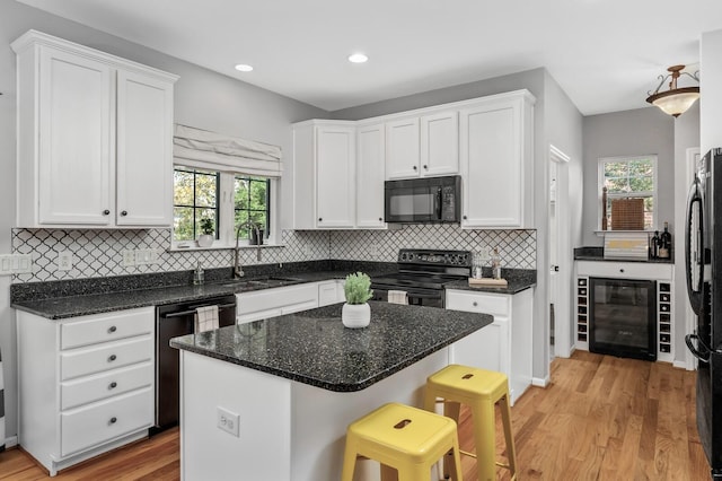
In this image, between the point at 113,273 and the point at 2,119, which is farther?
the point at 113,273

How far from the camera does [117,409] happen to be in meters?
2.62

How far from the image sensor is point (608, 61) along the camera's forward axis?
354 cm

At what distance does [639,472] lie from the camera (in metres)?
2.46

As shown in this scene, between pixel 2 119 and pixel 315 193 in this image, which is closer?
pixel 2 119

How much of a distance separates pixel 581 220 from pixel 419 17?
11.2ft

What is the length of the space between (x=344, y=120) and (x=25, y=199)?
3.03 m

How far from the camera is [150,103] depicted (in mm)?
2979

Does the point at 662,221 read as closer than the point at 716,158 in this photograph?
No

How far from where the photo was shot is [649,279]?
4453mm

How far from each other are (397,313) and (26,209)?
2213 millimetres

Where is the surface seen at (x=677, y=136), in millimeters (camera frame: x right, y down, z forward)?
(3027, -998, 4293)

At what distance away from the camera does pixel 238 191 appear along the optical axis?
13.6 ft

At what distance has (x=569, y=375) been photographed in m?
4.10

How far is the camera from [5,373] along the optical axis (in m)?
2.64

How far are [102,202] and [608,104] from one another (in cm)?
479

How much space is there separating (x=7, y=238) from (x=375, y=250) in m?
3.13

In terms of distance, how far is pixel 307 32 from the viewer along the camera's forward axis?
10.1 feet

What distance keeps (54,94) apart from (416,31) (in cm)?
226

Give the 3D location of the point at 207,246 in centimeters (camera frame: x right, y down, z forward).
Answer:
(-128, 5, 374)

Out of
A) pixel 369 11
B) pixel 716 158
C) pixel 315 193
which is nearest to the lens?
pixel 716 158

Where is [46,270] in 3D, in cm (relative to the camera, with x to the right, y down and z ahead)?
(-196, 19, 279)

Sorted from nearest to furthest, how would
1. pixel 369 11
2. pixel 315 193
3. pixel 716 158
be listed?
pixel 716 158 < pixel 369 11 < pixel 315 193
